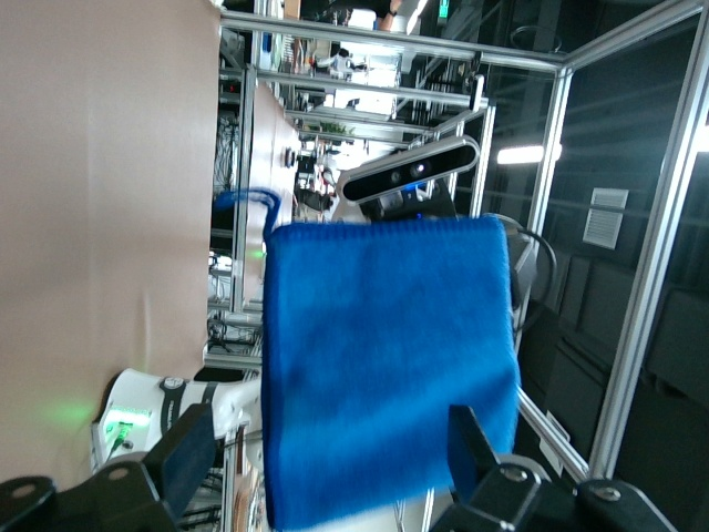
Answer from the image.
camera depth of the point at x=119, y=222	34 inches.
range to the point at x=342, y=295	8 inches.
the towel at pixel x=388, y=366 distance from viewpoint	8 inches.
